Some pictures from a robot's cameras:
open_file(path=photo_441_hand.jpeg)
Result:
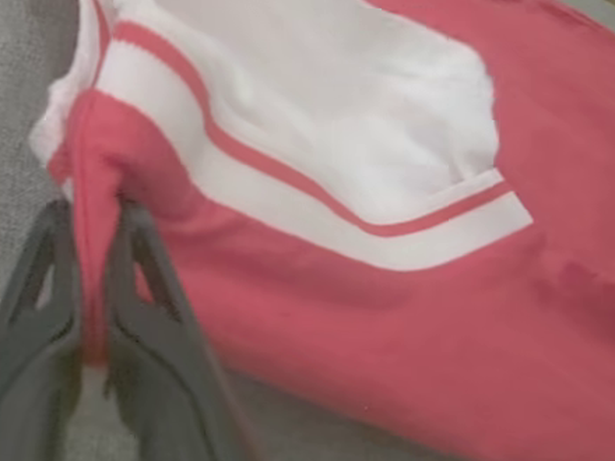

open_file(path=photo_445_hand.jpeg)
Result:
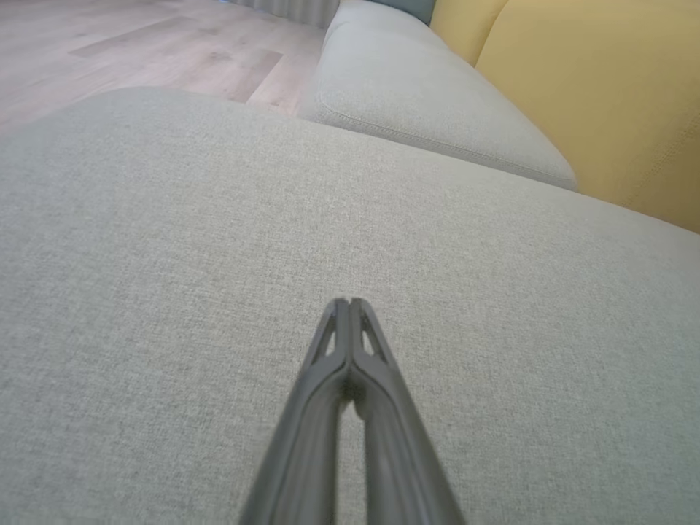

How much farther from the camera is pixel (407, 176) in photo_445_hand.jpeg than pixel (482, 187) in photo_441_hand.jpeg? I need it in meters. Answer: 0.142 m
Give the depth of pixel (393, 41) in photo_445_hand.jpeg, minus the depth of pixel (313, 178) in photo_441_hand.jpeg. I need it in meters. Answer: 0.970 m
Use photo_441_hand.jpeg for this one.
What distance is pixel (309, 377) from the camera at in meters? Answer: Around 0.153 m
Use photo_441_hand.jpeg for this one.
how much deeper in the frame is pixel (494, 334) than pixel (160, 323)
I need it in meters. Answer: Around 0.126 m
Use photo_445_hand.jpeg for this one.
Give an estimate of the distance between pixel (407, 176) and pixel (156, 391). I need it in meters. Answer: Around 0.290 m
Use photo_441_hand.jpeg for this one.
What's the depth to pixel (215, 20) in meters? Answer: Around 0.186 m
